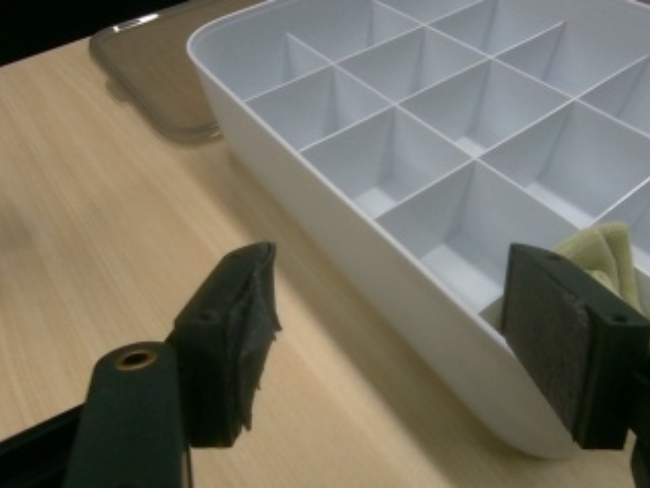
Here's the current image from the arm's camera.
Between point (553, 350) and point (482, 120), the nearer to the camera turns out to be point (553, 350).
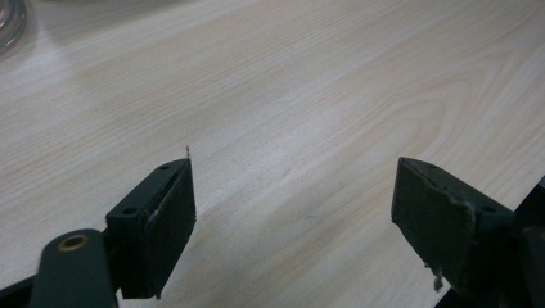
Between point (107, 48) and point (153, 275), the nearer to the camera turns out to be point (153, 275).
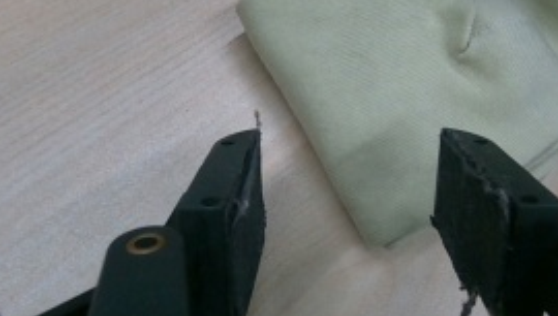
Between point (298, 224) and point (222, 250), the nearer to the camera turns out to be point (222, 250).
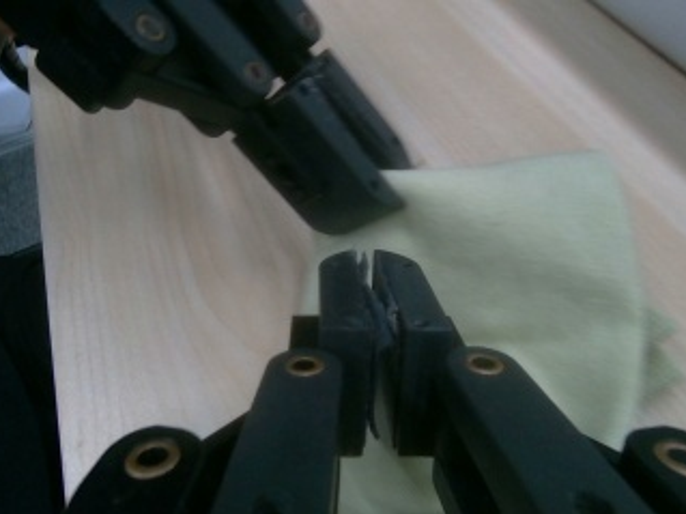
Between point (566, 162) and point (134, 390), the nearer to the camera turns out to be point (566, 162).
